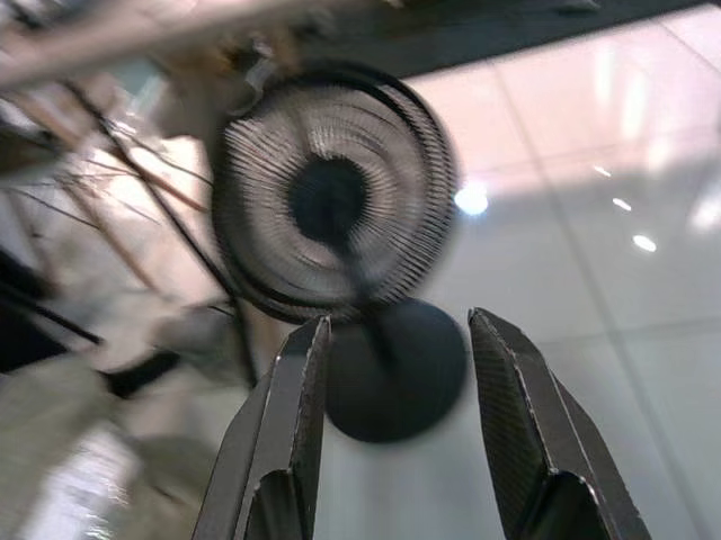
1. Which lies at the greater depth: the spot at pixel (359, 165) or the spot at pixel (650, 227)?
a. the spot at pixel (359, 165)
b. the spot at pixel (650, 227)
b.
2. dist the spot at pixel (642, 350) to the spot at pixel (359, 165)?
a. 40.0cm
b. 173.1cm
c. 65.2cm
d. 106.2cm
c.
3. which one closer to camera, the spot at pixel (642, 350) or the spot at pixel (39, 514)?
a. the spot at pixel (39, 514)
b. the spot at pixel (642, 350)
a.
